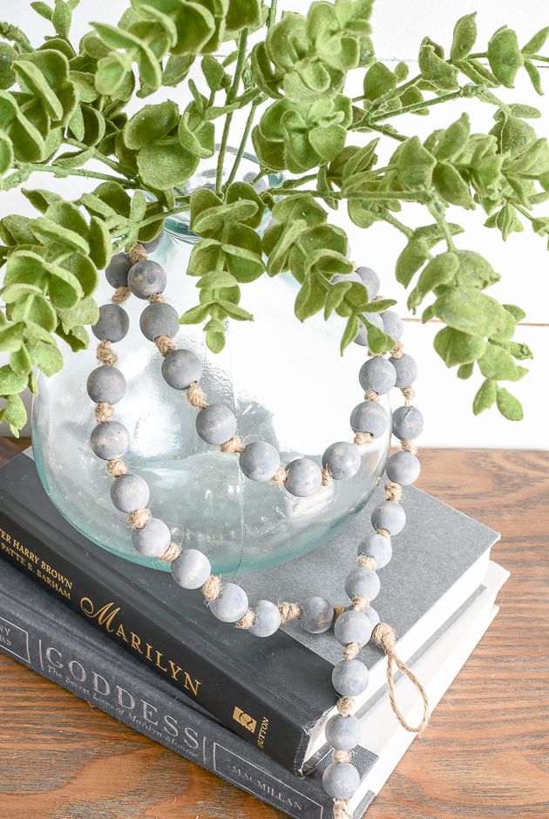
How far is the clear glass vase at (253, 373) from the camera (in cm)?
49.3
